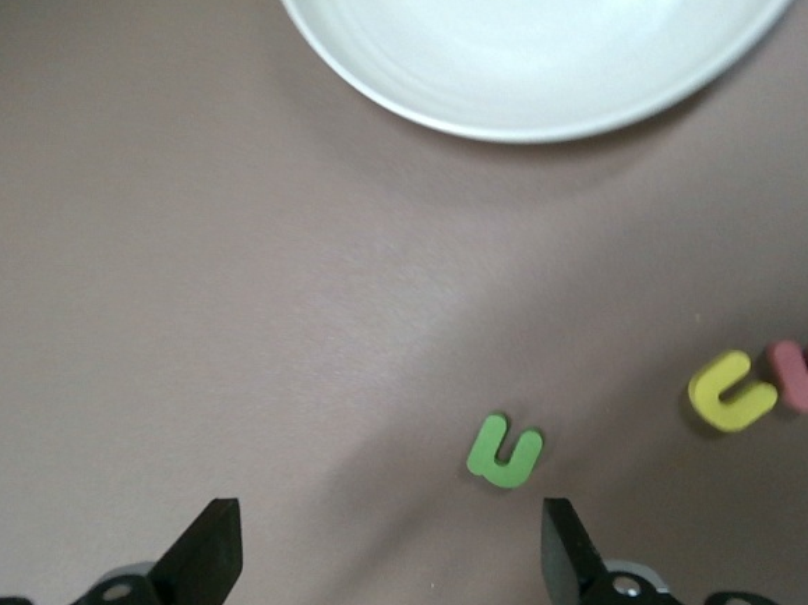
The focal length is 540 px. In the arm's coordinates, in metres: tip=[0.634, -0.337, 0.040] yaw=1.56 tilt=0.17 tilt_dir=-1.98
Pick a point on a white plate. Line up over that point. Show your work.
White plate: at (503, 55)
Going straight down, the gripper lands at: (419, 463)
Error right in the picture ≈ 0.035 m
Error up in the picture ≈ 0.155 m
Picture right, in the arm's axes = (cos(yaw), sin(yaw)) = (cos(1.56), sin(1.56)) = (0.011, 1.000)
Picture up, in the arm's axes = (-sin(yaw), cos(yaw)) = (-1.000, 0.011)
Move = error right × picture right + error up × picture up = 0.035 × (0.011, 1.000) + 0.155 × (-1.000, 0.011) = (-0.155, 0.037) m
New position = tip + move = (0.634, -0.337) + (-0.155, 0.037) = (0.479, -0.300) m
Distance to move = √((-0.155)² + 0.037²) = 0.159 m
Lined up before the move (within 0.02 m)? 0.159 ≥ 0.02, so no
